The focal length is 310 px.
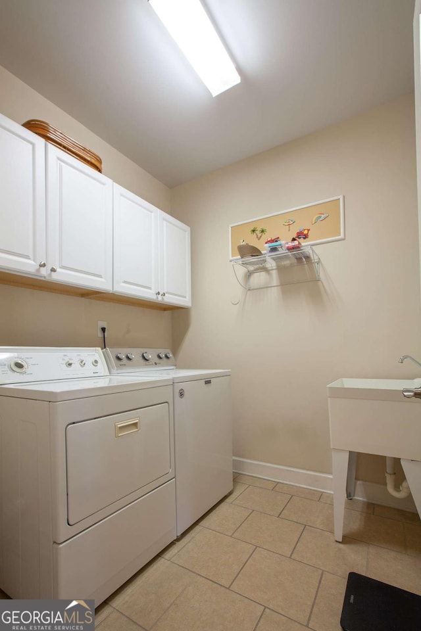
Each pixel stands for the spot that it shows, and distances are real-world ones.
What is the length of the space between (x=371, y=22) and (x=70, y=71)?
164 centimetres

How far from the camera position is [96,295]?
2102mm

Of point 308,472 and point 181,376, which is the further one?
point 308,472

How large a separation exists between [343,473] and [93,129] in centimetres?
274

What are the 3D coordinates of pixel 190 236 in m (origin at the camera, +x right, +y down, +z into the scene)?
(-0.19, -0.75, 2.92)

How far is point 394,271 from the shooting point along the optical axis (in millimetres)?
1990

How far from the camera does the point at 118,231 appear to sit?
2076 millimetres

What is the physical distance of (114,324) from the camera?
238 centimetres

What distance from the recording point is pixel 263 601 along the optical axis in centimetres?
123

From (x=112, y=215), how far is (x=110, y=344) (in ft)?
3.05

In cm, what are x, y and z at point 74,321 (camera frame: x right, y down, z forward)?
(-91, 4, 207)

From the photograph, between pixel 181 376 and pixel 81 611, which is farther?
pixel 181 376

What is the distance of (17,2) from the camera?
142 centimetres

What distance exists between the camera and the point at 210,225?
2816 millimetres

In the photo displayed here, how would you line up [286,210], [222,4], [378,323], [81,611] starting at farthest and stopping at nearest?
[286,210]
[378,323]
[222,4]
[81,611]

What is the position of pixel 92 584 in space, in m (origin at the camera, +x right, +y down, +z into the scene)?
(-0.44, 1.01, 1.15)

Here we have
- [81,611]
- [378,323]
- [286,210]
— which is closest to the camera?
[81,611]

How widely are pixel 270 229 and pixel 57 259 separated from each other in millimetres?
1588

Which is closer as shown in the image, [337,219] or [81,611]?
[81,611]

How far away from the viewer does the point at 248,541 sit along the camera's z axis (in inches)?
63.6

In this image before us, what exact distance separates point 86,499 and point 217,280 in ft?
6.40

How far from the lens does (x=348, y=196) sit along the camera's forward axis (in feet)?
7.11

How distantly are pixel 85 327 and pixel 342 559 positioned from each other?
6.44ft
